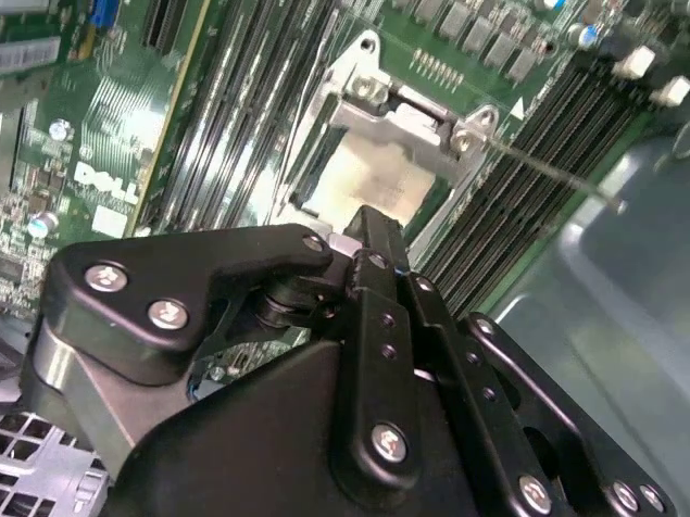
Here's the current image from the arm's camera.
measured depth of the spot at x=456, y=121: 17.3 centimetres.
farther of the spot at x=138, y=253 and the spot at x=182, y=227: The spot at x=182, y=227.
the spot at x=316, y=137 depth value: 17.5 centimetres.
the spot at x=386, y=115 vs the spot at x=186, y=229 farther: The spot at x=186, y=229.
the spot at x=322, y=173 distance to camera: 17.7 centimetres.
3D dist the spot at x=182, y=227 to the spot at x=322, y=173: 6.8 centimetres.
